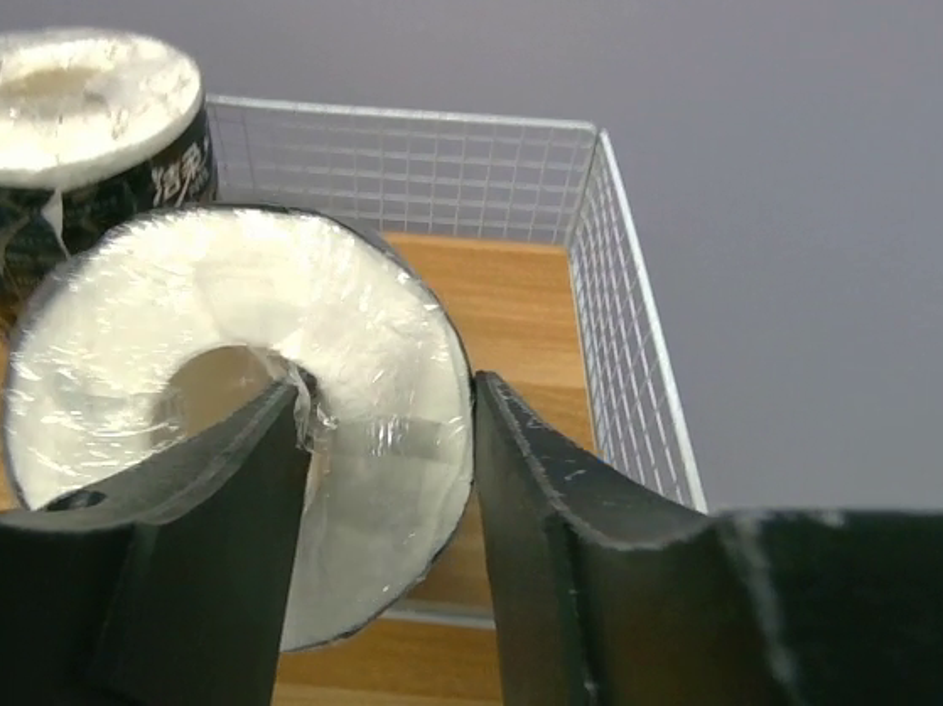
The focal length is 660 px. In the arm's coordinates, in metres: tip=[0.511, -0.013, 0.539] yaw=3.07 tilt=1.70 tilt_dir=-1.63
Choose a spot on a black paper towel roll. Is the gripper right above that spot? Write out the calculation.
Black paper towel roll: pixel (371, 336)
Spot straight below the gripper: (393, 384)
Error right in the picture: about -0.005 m
Error up in the picture: about -0.005 m, ignoring height (the point only appears above the landing spot because of the viewpoint)
Picture right, in the arm's axes = (cos(yaw), sin(yaw)) = (cos(3.07), sin(3.07)) = (-0.997, 0.072)
Picture up, in the arm's axes = (-sin(yaw), cos(yaw)) = (-0.072, -0.997)
Move = error right * picture right + error up * picture up = -0.005 * (-0.997, 0.072) + (-0.005) * (-0.072, -0.997) = (0.005, 0.005) m
Goal = tip + move = (0.511, -0.013) + (0.005, 0.005) = (0.516, -0.008) m
Distance to move = sqrt(0.005^2 + 0.005^2) = 0.007 m
Lined up (within 0.02 m)? 0.007 < 0.02, so yes
